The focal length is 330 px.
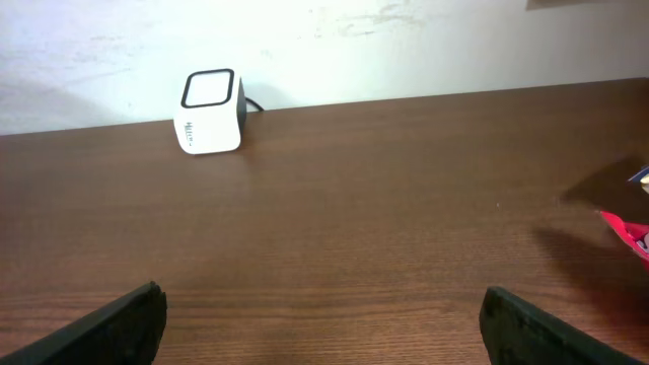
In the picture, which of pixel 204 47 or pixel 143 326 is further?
pixel 204 47

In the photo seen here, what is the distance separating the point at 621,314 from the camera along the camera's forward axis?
0.233 metres

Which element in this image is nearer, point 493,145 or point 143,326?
point 143,326

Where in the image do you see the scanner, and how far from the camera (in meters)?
(211, 126), 0.459 meters

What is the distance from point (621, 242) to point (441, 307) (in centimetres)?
17.9

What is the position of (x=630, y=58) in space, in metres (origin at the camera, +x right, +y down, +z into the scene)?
(0.530, -0.211, 0.560)

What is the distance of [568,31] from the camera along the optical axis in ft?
1.756

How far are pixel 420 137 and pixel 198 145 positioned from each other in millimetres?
318

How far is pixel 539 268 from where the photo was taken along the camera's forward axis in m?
0.271

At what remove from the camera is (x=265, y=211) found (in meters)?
0.364

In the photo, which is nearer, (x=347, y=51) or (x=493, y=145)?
(x=493, y=145)

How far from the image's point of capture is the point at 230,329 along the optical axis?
9.91 inches

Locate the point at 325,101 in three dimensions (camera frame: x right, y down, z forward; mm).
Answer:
(6, -145, 599)

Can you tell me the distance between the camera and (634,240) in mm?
235

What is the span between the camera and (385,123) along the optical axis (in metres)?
0.516

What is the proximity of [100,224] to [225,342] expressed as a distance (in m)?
0.231

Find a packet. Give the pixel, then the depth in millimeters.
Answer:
(632, 233), 241 millimeters

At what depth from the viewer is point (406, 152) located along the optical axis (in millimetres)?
439

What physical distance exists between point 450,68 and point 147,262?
0.540 m
